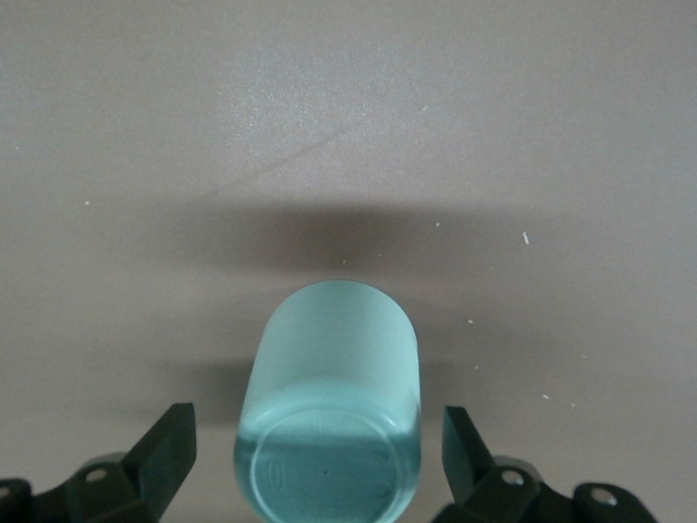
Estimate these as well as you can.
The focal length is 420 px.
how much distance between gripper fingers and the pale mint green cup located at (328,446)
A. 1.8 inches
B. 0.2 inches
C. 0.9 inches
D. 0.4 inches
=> A. 1.8 inches
